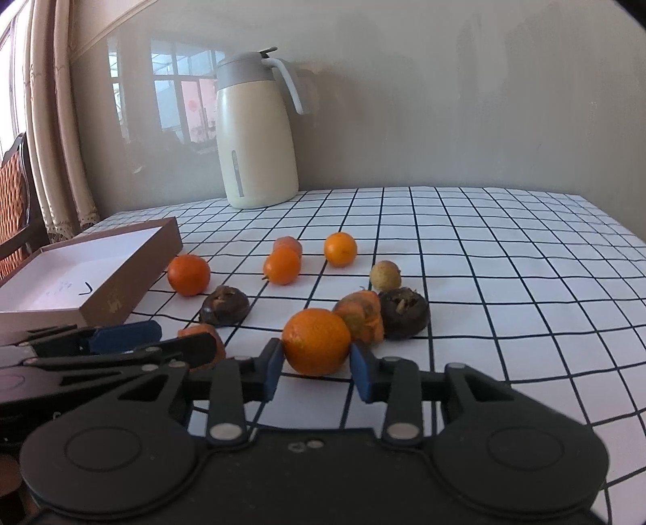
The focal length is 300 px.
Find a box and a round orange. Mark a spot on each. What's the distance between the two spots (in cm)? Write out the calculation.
Box: pixel (91, 279), depth ≈ 33.6 cm
Round orange: pixel (315, 338), depth ≈ 13.8 cm
Difference in the image plane ≈ 31.7 cm
Depth difference = 33.6 - 13.8 = 19.8 cm
Distance = sqrt(difference in the image plane^2 + depth difference^2) = sqrt(31.7^2 + 19.8^2) = 37.4 cm
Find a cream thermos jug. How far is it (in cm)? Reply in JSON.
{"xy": [252, 128], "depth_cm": 43.8}
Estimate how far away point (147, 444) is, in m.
0.047
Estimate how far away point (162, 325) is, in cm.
24.0
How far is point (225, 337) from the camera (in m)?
0.219
